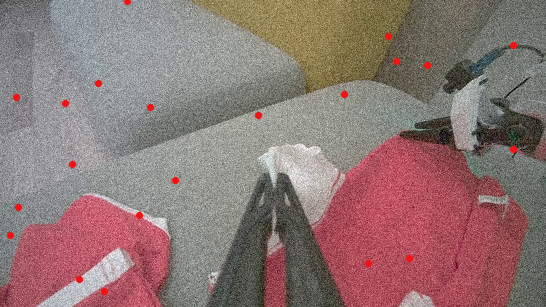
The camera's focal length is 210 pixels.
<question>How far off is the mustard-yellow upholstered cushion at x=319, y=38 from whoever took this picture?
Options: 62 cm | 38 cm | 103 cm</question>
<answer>62 cm</answer>
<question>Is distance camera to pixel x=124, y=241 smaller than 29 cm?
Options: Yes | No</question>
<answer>Yes</answer>
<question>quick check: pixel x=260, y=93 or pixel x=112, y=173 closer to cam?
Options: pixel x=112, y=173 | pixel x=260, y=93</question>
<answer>pixel x=112, y=173</answer>
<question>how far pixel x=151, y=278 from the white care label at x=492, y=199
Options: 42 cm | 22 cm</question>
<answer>42 cm</answer>
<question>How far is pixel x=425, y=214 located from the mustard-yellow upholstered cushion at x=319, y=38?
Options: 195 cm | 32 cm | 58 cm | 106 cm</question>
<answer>58 cm</answer>
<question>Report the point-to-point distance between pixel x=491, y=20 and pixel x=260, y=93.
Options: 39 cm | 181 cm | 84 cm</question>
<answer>84 cm</answer>
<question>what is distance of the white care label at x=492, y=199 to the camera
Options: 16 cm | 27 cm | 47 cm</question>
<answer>27 cm</answer>
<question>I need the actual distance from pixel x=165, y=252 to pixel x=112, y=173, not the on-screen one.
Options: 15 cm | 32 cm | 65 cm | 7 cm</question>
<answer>15 cm</answer>
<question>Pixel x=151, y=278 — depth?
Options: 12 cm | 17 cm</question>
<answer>17 cm</answer>
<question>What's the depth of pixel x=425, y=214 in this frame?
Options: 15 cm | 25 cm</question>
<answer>25 cm</answer>
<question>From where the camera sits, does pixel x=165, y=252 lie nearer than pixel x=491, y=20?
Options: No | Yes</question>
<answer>Yes</answer>
